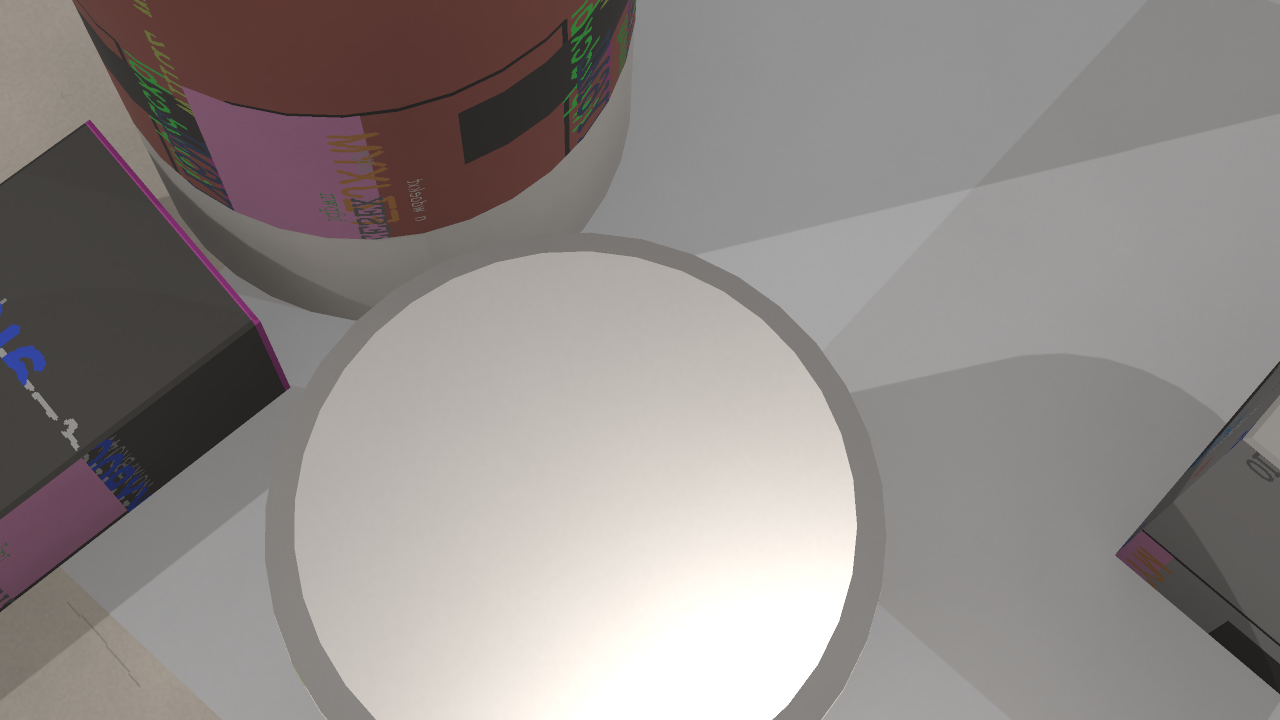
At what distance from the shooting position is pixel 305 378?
36.2cm

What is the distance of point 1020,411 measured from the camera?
36.4 cm

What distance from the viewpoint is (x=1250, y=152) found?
380 mm

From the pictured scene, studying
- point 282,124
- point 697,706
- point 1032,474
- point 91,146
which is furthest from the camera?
point 1032,474

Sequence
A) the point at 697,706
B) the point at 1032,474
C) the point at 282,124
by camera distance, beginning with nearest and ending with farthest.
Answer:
the point at 697,706 → the point at 282,124 → the point at 1032,474

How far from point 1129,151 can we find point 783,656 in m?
0.175

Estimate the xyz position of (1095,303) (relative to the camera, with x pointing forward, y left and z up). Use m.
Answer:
(0.370, -0.081, 0.010)

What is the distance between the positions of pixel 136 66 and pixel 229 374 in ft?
0.208

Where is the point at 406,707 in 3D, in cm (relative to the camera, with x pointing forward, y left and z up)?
(23.6, 2.7, -3.9)

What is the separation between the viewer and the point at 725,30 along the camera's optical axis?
0.385 meters

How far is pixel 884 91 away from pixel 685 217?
4.5 cm

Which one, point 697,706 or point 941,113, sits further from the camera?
point 941,113

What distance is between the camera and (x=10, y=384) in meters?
0.322

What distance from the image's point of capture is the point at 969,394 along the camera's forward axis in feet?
1.196

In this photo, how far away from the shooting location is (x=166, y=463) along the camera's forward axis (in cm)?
34.8

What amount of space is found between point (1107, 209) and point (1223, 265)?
23 mm

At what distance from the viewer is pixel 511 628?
23.9 cm

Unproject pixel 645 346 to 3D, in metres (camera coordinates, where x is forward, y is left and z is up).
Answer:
(0.250, -0.001, 0.002)

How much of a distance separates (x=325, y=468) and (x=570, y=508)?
0.029 meters

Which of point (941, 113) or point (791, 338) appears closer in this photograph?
point (791, 338)

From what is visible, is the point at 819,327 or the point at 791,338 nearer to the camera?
the point at 791,338

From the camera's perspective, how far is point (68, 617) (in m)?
0.349

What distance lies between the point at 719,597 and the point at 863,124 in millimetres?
160
